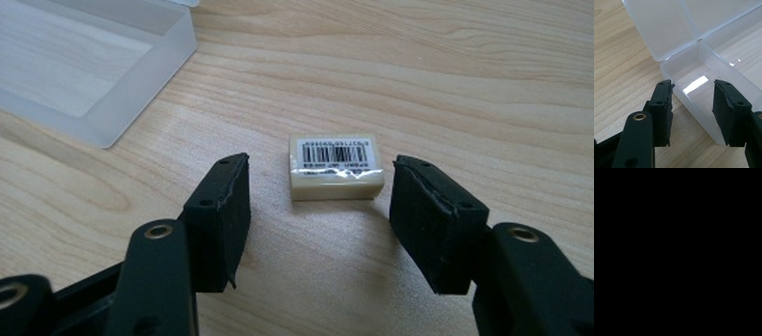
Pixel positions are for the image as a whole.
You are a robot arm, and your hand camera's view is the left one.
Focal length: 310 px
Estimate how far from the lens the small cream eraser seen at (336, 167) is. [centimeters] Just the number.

10.6

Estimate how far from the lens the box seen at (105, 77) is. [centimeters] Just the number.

14.0

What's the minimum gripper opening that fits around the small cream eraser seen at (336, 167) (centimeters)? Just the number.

3.0

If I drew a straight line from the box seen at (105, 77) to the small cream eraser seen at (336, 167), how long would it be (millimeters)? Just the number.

116

